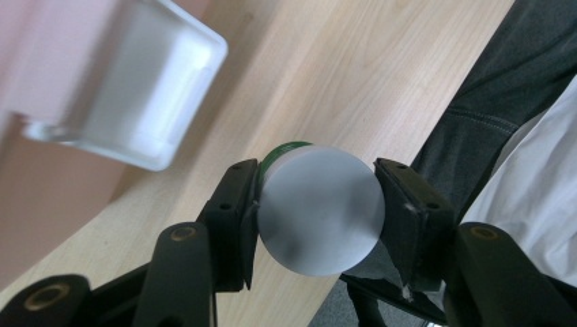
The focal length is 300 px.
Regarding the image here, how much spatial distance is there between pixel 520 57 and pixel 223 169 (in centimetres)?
31.1

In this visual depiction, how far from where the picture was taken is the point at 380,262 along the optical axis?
335 millimetres

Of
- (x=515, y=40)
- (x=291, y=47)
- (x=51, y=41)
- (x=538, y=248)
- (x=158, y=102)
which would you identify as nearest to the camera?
(x=51, y=41)

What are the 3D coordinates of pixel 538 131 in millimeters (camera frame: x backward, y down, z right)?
(-274, -30, 234)

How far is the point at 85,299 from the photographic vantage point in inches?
2.11

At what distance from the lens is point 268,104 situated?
19.7cm

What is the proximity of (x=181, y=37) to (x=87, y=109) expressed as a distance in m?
0.034

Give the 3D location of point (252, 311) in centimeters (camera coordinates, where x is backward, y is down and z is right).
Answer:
(-22.5, 11.3, -2.8)

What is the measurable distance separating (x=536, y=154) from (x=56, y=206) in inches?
14.02

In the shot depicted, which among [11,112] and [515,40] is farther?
[515,40]

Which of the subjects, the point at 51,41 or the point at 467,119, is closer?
the point at 51,41

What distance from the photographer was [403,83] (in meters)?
0.209

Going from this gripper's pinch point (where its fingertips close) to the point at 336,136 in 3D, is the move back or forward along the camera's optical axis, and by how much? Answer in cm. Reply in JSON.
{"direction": "forward", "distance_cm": 9.6}

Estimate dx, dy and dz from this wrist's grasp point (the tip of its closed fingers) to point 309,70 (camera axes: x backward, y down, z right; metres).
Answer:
(-0.083, -0.070, 0.004)

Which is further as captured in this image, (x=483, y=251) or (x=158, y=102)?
(x=158, y=102)

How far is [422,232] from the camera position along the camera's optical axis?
0.237 ft

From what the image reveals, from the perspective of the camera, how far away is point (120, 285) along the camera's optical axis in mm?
63

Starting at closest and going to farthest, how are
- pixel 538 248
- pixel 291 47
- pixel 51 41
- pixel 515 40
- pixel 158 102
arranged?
pixel 51 41 < pixel 158 102 < pixel 291 47 < pixel 538 248 < pixel 515 40

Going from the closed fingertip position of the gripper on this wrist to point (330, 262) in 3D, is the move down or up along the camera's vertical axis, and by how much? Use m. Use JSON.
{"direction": "down", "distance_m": 0.023}

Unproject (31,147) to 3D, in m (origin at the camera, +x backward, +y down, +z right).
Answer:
(-0.074, -0.004, -0.065)

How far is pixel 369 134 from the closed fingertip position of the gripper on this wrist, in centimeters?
11.4

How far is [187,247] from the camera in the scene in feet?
0.209

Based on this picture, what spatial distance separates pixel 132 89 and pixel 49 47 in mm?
21

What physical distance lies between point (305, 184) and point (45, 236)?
0.354 ft

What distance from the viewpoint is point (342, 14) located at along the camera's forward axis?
19.2 centimetres

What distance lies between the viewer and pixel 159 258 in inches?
2.38

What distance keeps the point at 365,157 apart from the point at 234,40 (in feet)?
0.393
